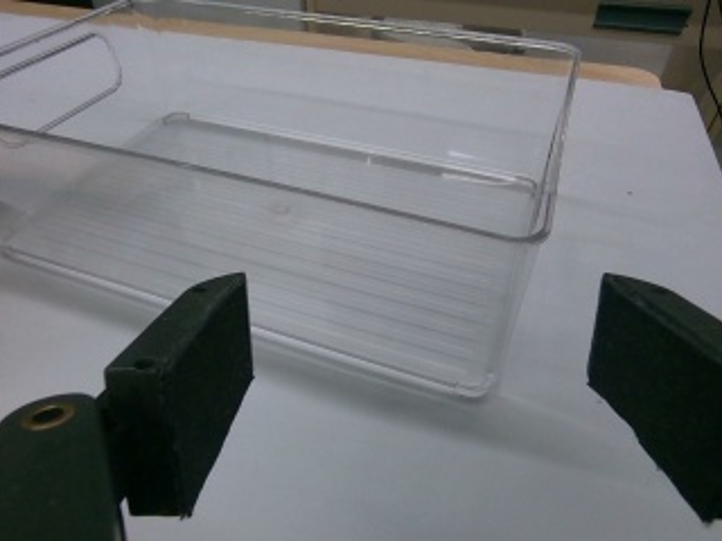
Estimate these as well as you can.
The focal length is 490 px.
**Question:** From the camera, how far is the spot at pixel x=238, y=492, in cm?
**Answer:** 16.0

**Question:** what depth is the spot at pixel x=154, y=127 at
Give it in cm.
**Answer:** 33.3

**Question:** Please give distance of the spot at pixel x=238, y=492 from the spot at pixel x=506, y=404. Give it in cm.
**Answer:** 9.9

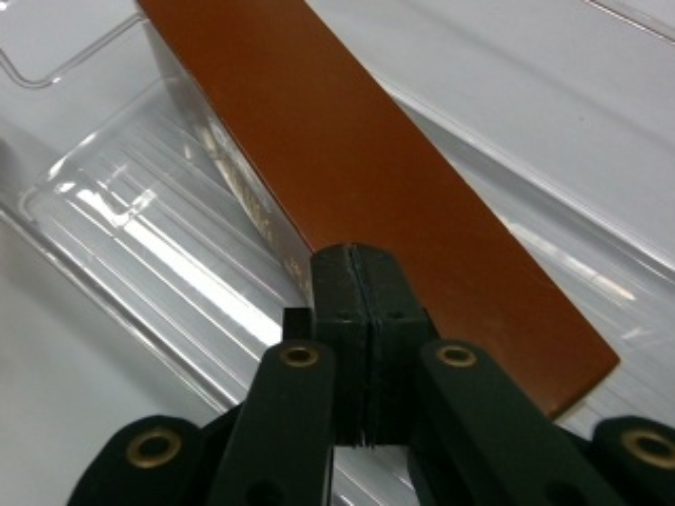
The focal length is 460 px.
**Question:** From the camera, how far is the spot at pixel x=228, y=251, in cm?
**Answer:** 17.8

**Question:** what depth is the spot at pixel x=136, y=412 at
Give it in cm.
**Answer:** 15.2

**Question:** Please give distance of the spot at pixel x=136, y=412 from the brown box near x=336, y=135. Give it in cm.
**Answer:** 11.4

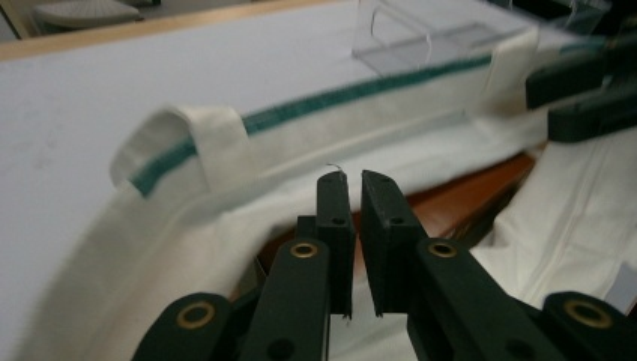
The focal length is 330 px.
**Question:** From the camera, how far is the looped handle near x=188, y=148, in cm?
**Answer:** 13.3

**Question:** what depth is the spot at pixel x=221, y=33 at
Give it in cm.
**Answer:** 42.3

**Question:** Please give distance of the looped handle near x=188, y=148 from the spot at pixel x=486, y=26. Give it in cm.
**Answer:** 53.5

